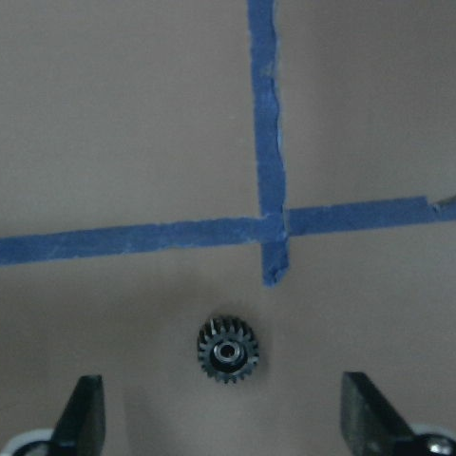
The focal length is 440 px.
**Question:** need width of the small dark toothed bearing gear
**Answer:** Around 0.9 inches across.

